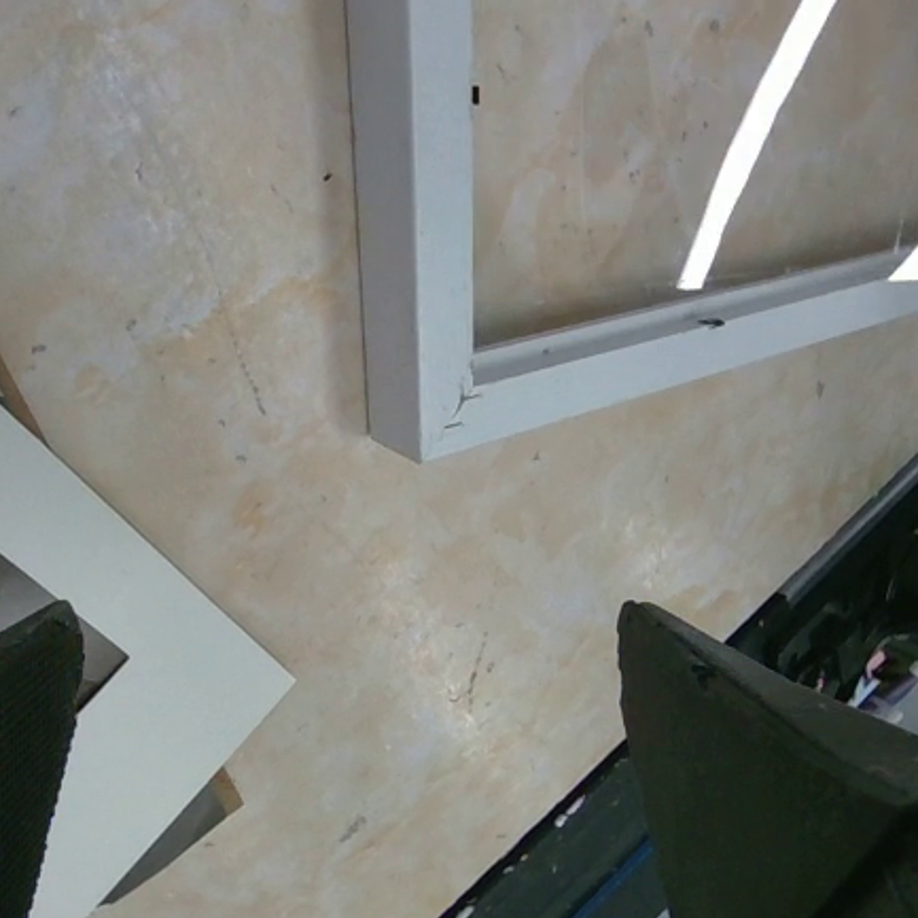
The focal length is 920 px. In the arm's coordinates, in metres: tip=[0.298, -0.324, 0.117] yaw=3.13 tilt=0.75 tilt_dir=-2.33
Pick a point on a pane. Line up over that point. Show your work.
Pane: pixel (607, 115)
Where the gripper would land: (137, 471)
Error right in the image ≈ 0.150 m
Error up in the image ≈ 0.088 m
Image right, in the arm's axes = (cos(yaw), sin(yaw)) = (cos(3.13), sin(3.13)) = (-1.000, 0.012)
Image up, in the arm's axes = (-sin(yaw), cos(yaw)) = (-0.012, -1.000)
Move = error right * image right + error up * image up = 0.150 * (-1.000, 0.012) + 0.088 * (-0.012, -1.000) = (-0.151, -0.086) m
New position = tip + move = (0.298, -0.324) + (-0.151, -0.086) = (0.147, -0.410) m
Length of the move = sqrt((-0.151)^2 + (-0.086)^2) = 0.174 m
Already lined up (within 0.02 m)? 0.174 >= 0.02, so no
